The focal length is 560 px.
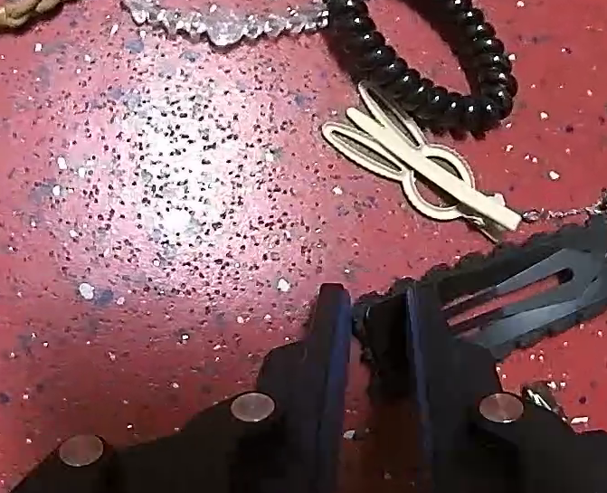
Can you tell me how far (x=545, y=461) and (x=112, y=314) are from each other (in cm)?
9.6

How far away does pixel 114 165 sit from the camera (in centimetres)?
12.8

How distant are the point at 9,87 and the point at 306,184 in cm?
8.1

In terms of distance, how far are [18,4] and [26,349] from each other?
84 mm

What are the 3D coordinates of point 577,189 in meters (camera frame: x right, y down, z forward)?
(0.081, -0.015, 0.151)

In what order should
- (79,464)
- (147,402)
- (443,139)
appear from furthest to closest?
(443,139) → (147,402) → (79,464)

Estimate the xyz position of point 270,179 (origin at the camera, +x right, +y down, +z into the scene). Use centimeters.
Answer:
(-0.8, -1.6, 13.5)

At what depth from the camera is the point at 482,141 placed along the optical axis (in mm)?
147

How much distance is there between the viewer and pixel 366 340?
0.433 ft

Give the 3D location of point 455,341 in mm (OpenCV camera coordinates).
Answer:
(28, 18, 102)

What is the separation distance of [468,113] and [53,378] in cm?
12.2

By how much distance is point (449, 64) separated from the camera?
14.8cm

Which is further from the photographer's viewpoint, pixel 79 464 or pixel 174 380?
pixel 174 380

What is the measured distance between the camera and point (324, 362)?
3.77 inches

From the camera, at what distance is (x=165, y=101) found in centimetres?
13.2

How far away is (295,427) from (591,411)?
105mm

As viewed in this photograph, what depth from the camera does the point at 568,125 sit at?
154 mm

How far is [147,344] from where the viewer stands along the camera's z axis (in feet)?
0.411

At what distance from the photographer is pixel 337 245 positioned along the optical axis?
0.447 feet

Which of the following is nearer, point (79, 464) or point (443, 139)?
point (79, 464)

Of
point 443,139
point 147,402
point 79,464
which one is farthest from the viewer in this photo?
point 443,139

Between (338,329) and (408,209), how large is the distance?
0.155 ft

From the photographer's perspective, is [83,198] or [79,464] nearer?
[79,464]
